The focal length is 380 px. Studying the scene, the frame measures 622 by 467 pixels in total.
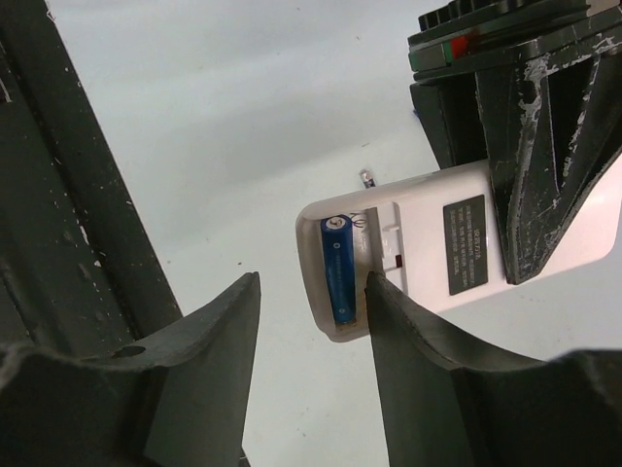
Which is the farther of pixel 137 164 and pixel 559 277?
pixel 559 277

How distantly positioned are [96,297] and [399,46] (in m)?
0.40

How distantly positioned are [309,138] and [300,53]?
0.09 metres

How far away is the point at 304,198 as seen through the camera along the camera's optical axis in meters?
0.38

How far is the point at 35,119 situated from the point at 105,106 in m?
0.05

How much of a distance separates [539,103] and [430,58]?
0.05m

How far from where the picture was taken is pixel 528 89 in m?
0.11

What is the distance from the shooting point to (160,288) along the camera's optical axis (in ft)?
1.05

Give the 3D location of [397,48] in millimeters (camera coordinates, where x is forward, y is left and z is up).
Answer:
(429, -93, 213)

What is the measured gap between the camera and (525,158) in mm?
123

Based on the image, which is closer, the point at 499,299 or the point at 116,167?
the point at 116,167

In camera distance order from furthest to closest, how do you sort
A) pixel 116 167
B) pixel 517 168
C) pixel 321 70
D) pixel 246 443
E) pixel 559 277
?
pixel 559 277
pixel 321 70
pixel 246 443
pixel 116 167
pixel 517 168

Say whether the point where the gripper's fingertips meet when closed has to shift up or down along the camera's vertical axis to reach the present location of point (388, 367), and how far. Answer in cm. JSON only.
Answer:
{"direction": "down", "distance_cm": 1.9}

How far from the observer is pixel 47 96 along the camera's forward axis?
292 mm

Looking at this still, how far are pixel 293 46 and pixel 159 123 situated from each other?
6.07 inches

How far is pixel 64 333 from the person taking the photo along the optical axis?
0.28m

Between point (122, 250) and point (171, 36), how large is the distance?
189 millimetres

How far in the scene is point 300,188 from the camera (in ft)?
1.23

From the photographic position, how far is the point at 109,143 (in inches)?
12.00

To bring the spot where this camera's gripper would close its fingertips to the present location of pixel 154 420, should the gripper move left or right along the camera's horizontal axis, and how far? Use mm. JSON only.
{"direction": "left", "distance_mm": 23}

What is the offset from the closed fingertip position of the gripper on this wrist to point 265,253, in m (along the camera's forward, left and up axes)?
(0.208, 0.045, 0.000)

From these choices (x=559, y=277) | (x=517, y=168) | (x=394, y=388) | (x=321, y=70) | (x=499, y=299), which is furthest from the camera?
(x=559, y=277)

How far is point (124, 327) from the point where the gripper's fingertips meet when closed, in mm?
224

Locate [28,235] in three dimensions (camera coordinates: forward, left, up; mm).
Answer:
(277, 212, 0)

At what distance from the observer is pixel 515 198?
13.2cm

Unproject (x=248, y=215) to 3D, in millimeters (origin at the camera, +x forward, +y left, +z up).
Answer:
(351, 62, 19)

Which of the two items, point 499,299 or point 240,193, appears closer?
point 240,193
